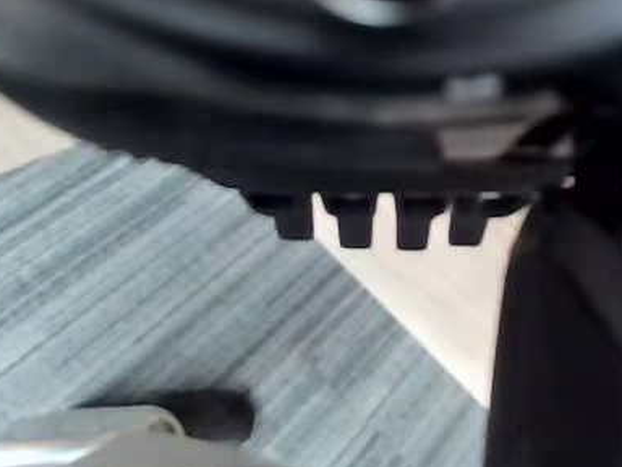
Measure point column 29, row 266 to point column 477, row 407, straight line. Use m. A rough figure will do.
Point column 29, row 266 and point column 477, row 407 sit about 0.55 metres from each other.
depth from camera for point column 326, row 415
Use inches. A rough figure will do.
Point column 326, row 415 sits 22 inches from the camera.
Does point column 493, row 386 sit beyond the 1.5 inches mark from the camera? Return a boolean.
True
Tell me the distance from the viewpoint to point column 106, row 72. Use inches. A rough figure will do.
Looking through the camera, point column 106, row 72 is about 2 inches away.
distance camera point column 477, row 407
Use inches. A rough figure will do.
In camera coordinates, point column 477, row 407 has a depth of 23 inches.
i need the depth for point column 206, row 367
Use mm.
From the lens, point column 206, row 367 is about 567 millimetres away.
